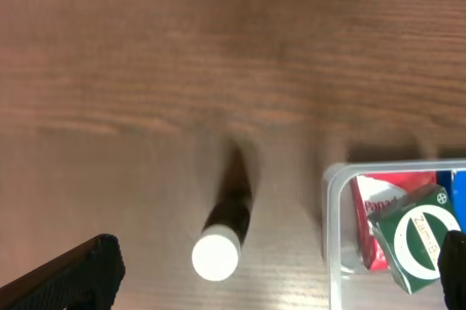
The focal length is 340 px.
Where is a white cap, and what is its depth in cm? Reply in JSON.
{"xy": [215, 250], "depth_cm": 21.0}
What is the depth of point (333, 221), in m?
0.322
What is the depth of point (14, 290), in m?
0.064
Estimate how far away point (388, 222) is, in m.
0.263
